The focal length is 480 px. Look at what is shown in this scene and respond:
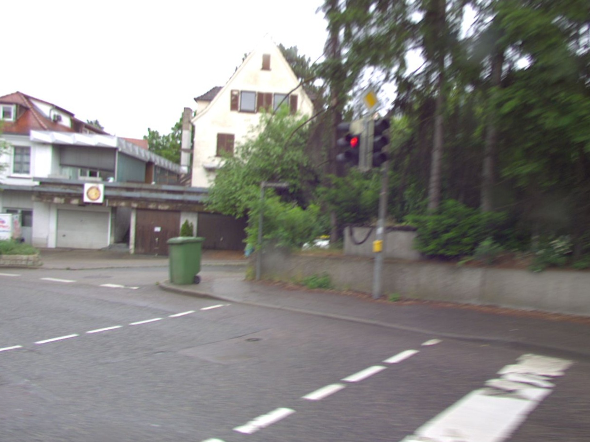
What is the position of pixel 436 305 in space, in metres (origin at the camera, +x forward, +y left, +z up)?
(8.48, -2.57, -1.49)

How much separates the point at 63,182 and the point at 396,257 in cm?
2433

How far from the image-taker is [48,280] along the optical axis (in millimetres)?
15972

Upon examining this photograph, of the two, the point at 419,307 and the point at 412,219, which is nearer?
the point at 419,307

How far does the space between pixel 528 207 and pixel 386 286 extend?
3.23m

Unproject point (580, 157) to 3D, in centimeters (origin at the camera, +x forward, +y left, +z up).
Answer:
(732, -451, 97)

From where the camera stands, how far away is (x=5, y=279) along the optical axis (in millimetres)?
16321

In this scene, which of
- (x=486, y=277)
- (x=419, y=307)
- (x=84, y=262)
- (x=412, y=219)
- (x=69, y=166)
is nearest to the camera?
(x=486, y=277)

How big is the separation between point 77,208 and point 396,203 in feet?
72.8

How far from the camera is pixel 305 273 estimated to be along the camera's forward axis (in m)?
10.5

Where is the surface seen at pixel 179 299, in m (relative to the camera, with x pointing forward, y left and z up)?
(10.13, 2.40, -1.60)

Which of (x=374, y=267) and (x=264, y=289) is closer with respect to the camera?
(x=374, y=267)

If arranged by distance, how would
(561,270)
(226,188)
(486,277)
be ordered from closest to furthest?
(561,270), (486,277), (226,188)

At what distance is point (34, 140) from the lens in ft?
94.4

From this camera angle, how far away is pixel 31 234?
29.2m

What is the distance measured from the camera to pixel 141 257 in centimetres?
2823

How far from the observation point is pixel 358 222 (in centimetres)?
1087

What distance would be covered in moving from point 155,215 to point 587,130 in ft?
81.5

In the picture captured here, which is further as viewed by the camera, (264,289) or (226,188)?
(226,188)

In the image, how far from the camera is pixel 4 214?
29198 mm

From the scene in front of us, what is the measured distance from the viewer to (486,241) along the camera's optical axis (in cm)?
822

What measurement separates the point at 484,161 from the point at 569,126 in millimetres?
2593

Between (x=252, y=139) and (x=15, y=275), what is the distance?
16867 millimetres
